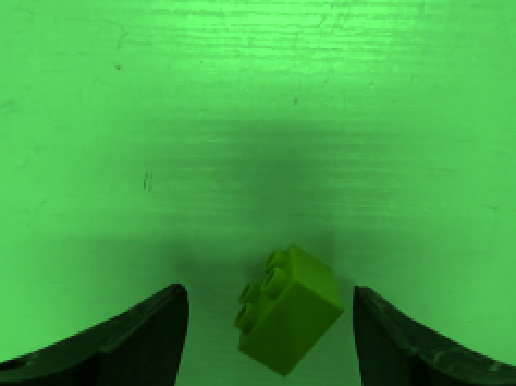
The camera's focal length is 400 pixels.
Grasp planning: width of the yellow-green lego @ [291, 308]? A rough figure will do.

4 centimetres

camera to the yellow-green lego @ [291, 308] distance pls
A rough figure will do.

12 centimetres

